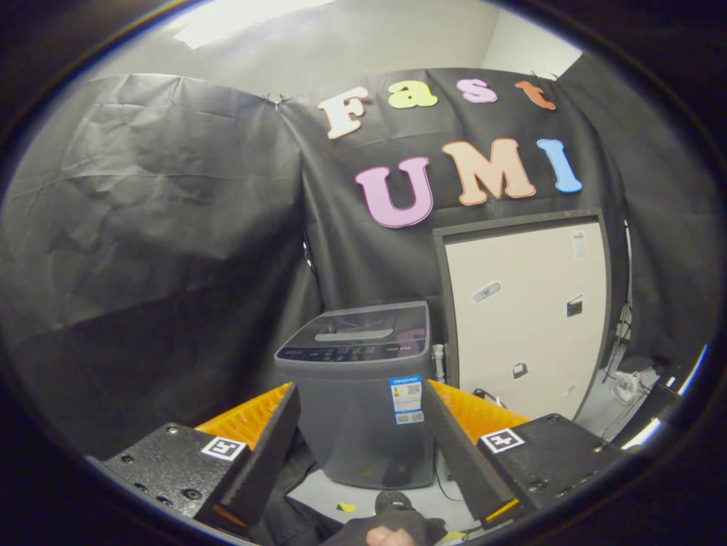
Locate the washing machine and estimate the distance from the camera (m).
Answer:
(360, 393), 0.431 m

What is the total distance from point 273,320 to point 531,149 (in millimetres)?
1241

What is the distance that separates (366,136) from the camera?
0.895 meters

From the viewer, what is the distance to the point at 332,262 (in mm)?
951

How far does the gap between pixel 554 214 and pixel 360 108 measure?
0.965m

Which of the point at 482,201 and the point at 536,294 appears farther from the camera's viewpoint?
the point at 482,201

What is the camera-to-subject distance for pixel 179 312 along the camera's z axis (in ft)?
1.415

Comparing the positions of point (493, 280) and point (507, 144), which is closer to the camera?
point (493, 280)

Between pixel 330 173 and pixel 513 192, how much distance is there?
0.732 metres

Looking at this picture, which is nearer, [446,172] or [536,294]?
[536,294]

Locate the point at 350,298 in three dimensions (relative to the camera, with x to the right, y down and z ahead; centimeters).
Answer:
(-5.3, 11.5, 98.1)

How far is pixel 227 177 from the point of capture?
601 millimetres

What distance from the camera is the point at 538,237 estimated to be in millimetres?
365

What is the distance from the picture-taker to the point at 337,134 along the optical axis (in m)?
0.924

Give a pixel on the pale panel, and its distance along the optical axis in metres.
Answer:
(527, 311), 0.385 metres

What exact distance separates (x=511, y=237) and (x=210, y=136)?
0.851m

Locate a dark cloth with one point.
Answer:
(295, 523)

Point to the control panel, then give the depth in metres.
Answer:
[357, 352], 0.489 metres

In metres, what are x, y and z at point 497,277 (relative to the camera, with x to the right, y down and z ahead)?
(0.235, 0.008, 0.393)

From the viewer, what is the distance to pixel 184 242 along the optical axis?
44.5cm

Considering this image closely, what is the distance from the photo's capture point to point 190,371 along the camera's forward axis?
428 mm
